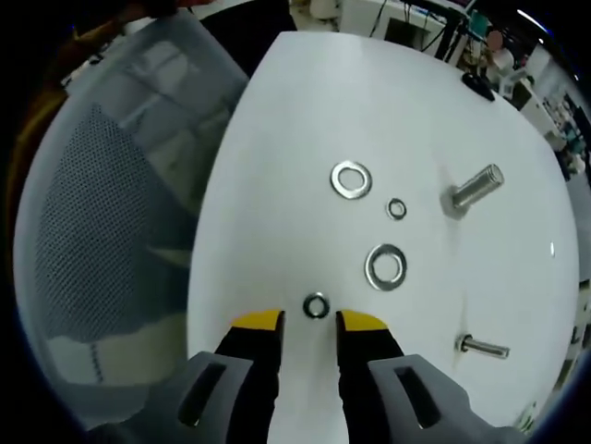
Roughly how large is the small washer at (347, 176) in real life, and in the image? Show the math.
True size ≈ 3.4 cm
Endpoints: (336, 165), (365, 194)
Size in the image = √((365 − 336)² + (194 − 165)²) = 41 px
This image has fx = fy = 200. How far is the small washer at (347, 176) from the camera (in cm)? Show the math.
Depth = focal length × true size ÷ size in the image = 200 × 3.4 ÷ 41 = 16.6 cm
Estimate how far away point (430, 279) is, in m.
0.131
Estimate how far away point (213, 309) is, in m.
0.130
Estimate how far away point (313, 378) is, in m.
0.113
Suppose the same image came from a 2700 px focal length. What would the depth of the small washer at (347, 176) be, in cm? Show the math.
Depth = focal length × true size ÷ size in the image = 2700 × 3.4 ÷ 41 = 223.9 cm
